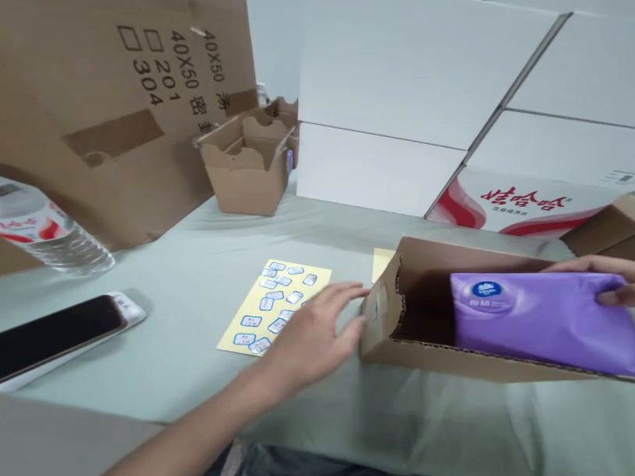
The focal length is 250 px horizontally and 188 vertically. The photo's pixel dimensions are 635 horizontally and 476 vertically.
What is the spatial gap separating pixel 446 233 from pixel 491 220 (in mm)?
130

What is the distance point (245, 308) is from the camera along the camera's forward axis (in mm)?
373

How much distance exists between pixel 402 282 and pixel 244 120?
23.86 inches

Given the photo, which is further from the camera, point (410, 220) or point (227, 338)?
point (410, 220)

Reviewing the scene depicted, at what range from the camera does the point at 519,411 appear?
10.99 inches

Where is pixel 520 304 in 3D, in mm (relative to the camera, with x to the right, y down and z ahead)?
(172, 74, 193)

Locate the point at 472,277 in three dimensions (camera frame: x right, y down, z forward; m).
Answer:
(0.148, 0.050, 0.223)

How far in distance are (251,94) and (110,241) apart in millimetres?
583

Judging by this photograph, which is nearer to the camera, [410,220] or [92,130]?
[92,130]

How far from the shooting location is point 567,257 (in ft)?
1.83

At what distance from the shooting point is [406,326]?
31.4 centimetres

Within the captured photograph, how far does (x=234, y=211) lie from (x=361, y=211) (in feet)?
0.98

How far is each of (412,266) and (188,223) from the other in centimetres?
45.6

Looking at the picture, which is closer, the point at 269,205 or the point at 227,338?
the point at 227,338

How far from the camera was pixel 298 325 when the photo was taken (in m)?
0.21

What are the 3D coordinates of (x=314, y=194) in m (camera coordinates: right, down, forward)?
(-0.006, -0.145, 0.643)

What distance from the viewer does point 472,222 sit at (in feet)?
2.03

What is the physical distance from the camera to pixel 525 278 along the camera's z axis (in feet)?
0.65

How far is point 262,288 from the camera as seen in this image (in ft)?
1.34

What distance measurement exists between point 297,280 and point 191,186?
351 mm

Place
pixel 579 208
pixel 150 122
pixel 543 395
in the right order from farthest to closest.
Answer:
1. pixel 579 208
2. pixel 150 122
3. pixel 543 395

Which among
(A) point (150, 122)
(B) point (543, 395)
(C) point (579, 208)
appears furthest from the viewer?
(C) point (579, 208)

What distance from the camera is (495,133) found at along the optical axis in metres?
0.44
